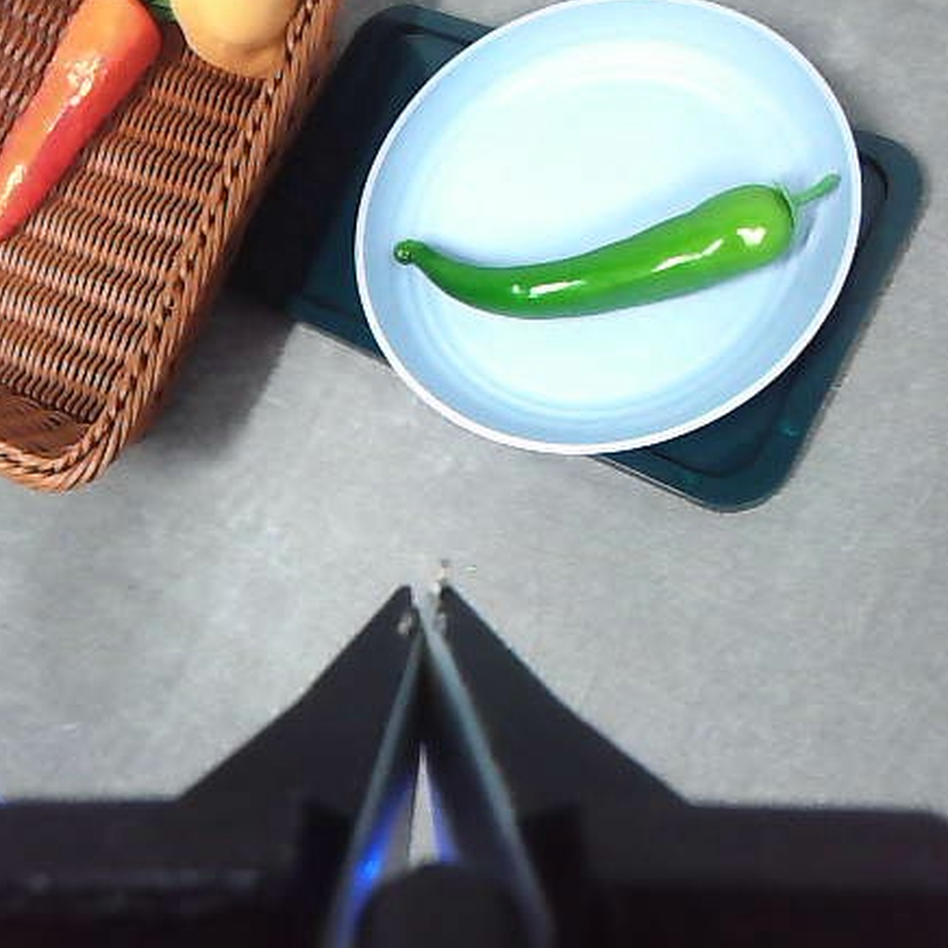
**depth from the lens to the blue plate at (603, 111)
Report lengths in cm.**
42.4

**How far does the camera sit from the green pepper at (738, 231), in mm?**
362

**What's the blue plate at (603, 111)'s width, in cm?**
19.5

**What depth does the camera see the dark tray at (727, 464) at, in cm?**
37.4

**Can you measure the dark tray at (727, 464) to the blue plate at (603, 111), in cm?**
16.3

